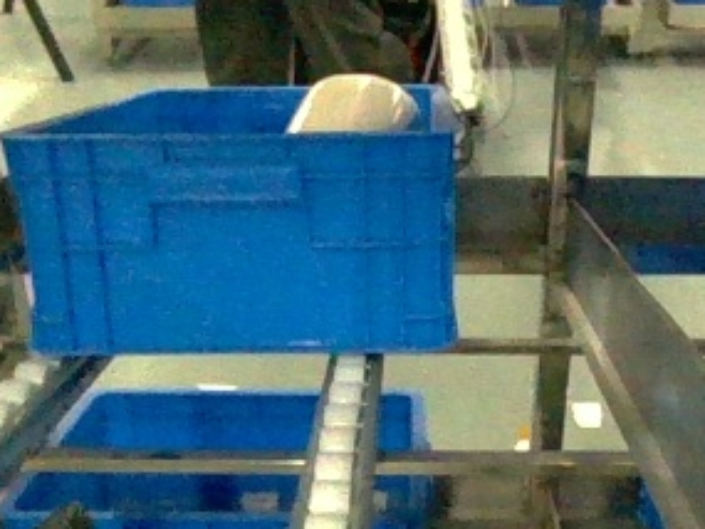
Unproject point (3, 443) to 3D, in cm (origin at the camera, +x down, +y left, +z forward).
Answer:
(11.8, 22.6, 66.8)

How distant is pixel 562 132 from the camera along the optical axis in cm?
108.2

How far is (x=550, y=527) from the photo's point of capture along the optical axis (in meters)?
1.188

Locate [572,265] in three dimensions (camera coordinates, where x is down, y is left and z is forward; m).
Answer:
(0.002, -0.223, 1.009)

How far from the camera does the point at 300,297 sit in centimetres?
73.1

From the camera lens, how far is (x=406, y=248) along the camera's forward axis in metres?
0.716

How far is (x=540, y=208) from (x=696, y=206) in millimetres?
171

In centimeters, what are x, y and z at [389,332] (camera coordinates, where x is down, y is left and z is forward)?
(5.1, -2.8, 73.9)

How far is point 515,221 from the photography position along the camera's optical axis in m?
1.126

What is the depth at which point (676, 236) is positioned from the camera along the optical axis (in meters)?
1.107

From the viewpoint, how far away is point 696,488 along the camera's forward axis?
0.570 m

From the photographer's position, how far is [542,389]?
1.223m

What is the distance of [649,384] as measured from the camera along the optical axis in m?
0.694

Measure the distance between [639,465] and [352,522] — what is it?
0.751 ft
